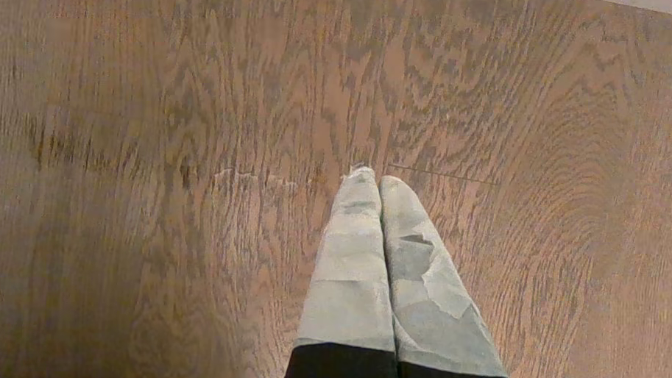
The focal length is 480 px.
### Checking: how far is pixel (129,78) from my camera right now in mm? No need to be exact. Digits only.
537

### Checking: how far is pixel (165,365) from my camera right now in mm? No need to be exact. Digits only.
566

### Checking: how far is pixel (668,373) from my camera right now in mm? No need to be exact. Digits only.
598

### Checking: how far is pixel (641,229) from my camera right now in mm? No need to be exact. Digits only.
577

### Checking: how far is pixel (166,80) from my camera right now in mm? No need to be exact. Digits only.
538

